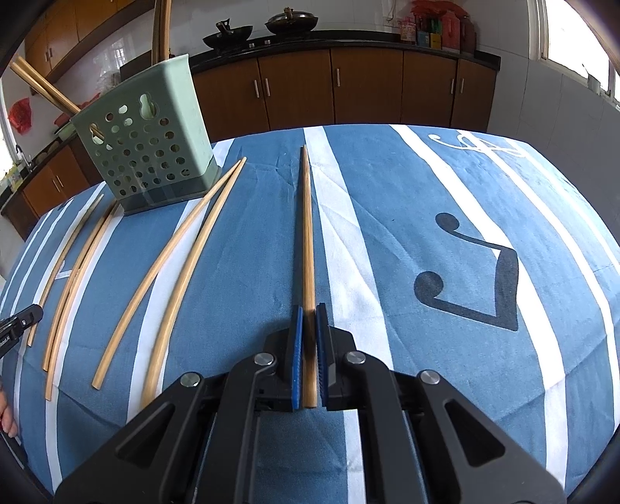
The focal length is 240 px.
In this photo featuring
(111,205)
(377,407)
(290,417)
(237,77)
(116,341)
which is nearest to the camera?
(377,407)

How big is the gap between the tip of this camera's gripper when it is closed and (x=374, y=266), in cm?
5.1

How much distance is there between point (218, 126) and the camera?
114.2cm

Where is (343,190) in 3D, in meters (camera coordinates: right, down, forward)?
(0.029, -0.052, 0.201)

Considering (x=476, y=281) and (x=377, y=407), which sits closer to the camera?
(x=377, y=407)

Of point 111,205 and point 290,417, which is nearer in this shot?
point 290,417

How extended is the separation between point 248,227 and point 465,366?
174 mm

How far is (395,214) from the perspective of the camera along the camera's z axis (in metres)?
0.176

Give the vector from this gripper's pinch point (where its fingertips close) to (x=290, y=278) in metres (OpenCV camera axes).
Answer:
(-0.013, -0.020, 0.017)

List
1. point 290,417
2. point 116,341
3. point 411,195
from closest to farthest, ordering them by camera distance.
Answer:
point 290,417
point 116,341
point 411,195

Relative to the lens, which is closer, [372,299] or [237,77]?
[372,299]

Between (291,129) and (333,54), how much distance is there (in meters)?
1.024

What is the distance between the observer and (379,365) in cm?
7.1

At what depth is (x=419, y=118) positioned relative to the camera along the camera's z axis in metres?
1.178

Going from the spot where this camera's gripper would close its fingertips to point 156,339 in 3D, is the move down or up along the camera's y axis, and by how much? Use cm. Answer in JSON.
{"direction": "down", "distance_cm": 1.9}

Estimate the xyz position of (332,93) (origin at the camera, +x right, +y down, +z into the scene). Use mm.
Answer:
(121, -841, 1068)

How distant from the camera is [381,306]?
0.421ft

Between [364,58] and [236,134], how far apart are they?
824mm

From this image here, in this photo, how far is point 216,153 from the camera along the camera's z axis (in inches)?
11.07

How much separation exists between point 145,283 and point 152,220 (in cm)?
8.8

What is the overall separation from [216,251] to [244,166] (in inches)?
4.80

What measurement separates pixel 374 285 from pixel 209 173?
18.6 cm

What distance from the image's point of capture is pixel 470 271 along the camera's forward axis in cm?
13.5

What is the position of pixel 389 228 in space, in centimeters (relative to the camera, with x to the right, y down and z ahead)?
(5.8, -1.7, 16.7)

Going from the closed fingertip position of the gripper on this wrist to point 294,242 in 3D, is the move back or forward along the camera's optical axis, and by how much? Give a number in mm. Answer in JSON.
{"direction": "forward", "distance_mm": 36}

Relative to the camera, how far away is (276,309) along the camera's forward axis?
133mm

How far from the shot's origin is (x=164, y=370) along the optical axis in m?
0.109
